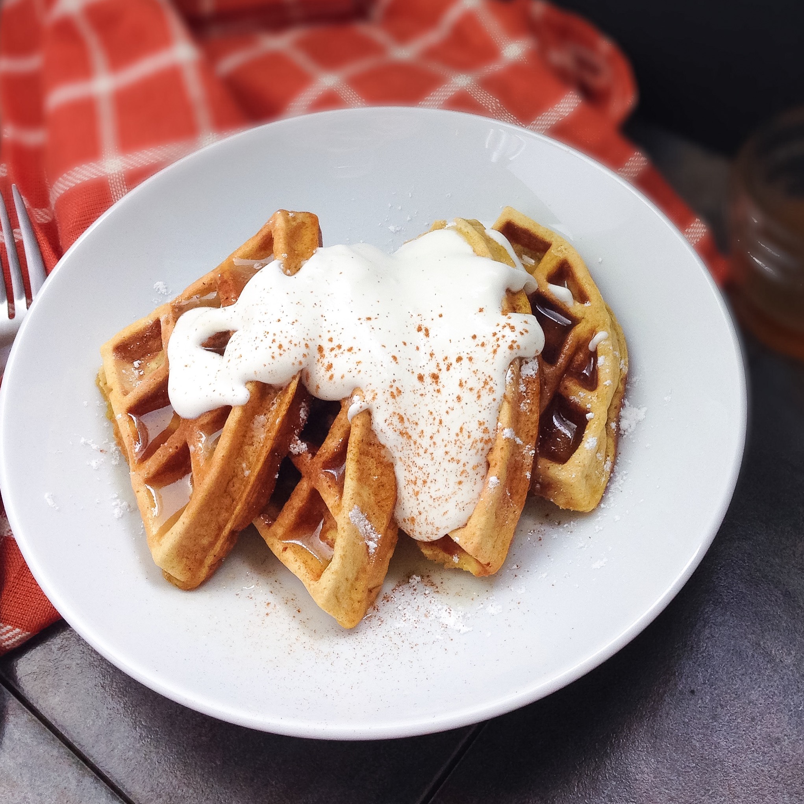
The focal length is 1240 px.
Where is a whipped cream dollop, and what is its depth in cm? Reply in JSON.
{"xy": [383, 354], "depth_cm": 37.5}
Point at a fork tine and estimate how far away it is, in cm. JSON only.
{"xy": [29, 244], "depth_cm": 46.3}
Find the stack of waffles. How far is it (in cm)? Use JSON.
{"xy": [343, 456], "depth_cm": 38.4}
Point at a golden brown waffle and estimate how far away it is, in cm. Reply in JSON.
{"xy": [217, 441], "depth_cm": 38.8}
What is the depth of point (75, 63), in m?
0.551
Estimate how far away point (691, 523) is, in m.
0.370
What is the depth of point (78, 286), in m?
0.430
